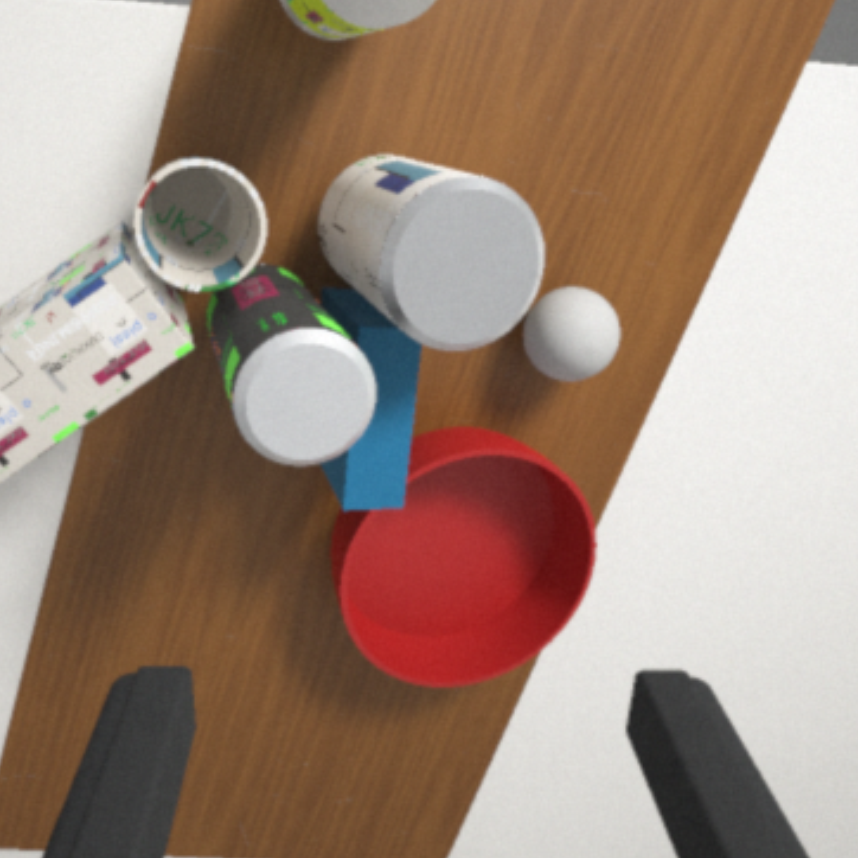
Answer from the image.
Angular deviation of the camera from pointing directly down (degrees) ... 29°
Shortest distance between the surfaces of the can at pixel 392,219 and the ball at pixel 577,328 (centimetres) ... 5.6 centimetres
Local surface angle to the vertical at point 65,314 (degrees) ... 89°
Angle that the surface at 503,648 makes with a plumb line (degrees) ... 3°
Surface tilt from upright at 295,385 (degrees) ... 90°
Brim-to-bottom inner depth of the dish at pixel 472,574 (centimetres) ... 4.0 centimetres
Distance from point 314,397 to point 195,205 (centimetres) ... 14.5 centimetres
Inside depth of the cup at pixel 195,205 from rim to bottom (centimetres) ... 6.8 centimetres
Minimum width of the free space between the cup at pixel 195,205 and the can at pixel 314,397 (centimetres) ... 1.0 centimetres
